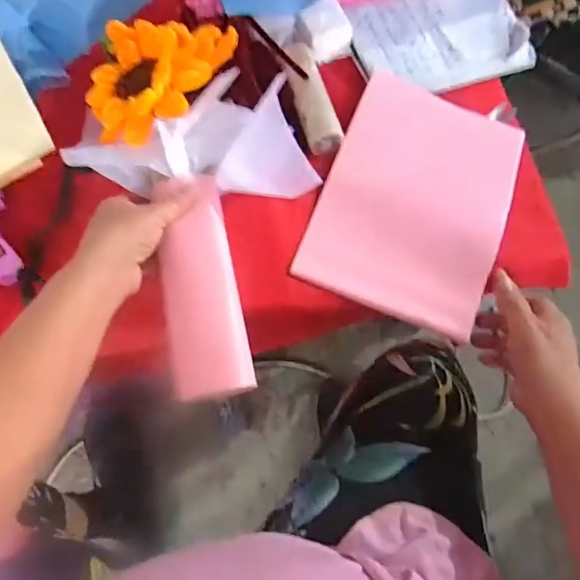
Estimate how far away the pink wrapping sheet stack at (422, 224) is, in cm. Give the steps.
Endpoints: (460, 108), (377, 311)
Physical span ~ 23.0 cm
Span in pixels = sqrt((460 - 377)**2 + (311 - 108)**2) = 219 px
Focal length ~ 500 px
Distance = focal length * physical span / span in pixels = 500 * 23.0 / 219 = 52.5 cm
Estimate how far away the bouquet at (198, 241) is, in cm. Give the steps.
Endpoints: (100, 65), (255, 385)
Physical span ~ 30.7 cm
Span in pixels = sqrt((255 - 100)**2 + (385 - 65)**2) = 356 px
Distance = focal length * physical span / span in pixels = 500 * 30.7 / 356 = 43.1 cm
